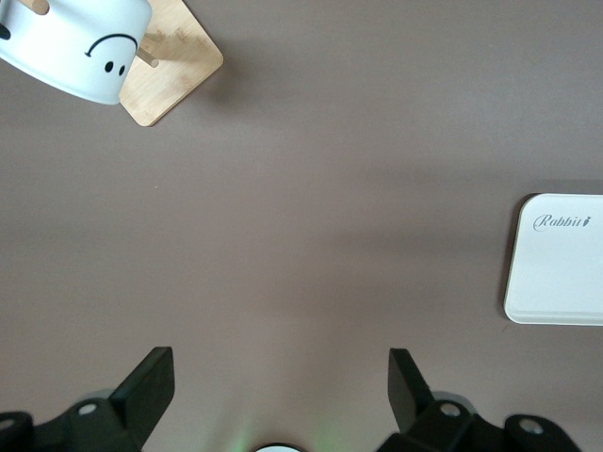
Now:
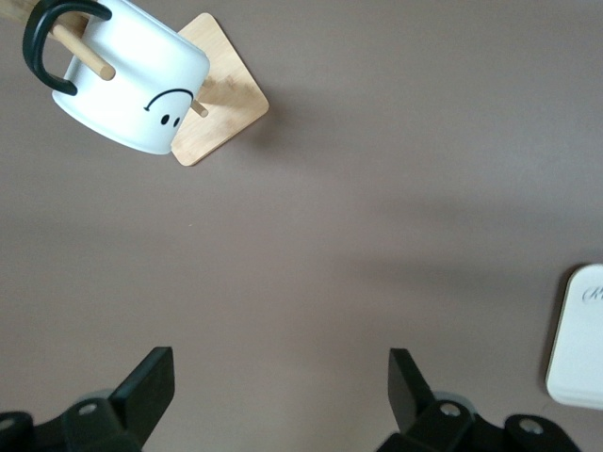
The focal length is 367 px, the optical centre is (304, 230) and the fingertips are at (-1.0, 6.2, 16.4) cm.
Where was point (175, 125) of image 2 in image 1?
[121, 74]
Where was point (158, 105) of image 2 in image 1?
[100, 51]
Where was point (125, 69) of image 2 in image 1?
[62, 8]
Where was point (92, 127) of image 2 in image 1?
[32, 74]
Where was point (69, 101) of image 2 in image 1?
[3, 46]
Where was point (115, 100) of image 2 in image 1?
[54, 44]
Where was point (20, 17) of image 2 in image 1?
out of view
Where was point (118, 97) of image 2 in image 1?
[56, 41]
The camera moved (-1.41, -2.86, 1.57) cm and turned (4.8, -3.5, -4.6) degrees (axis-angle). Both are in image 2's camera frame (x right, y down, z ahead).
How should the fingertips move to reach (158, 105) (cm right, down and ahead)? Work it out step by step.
Same point in image 1: (100, 51)
Lens distortion: small, but the parallax is too slight for a reliable depth
Depth ≈ 27.4 cm
Right of the camera = (x − centre x) × depth ÷ focal length = (158 − 304) × 27.4 ÷ 367 = -10.9 cm
Down from the camera = (y − centre y) × depth ÷ focal length = (105 − 230) × 27.4 ÷ 367 = -9.3 cm
From the fingertips = (right, down, depth) − fingertips = (-10.9, -9.3, 27.4) − (-1.0, 6.2, 16.4) = (-9.9, -15.5, 11.0) cm
Would the fingertips close on that exact spot? no
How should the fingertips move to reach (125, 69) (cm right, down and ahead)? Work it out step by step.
Same point in image 1: (62, 8)
Lens distortion: small
Without the rotation = (62, 8) rotated by (-4.8, 3.5, 4.6) degrees = (119, 39)
Disparity in y = 39 − 69 = -30 px
Pixels from centre = 39 − 230 = -191 px
Depth = (focal length × move down − pixels from centre × move ahead) ÷ disparity = (367 × (-2.86) − (-191) × 1.57) ÷ (-30) = (-1049.62 − (-299.87)) ÷ (-30) = -749.75 ÷ (-30) = 25.0 cm
Right of the camera ≈ -12.3 cm
Down from the camera ≈ -11.1 cm
From the fingertips = (right, down, depth) − fingertips = (-12.3, -11.1, 25.0) − (-1.0, 6.2, 16.4) = (-11.3, -17.3, 8.6) cm
Would the fingertips close on that exact spot? no
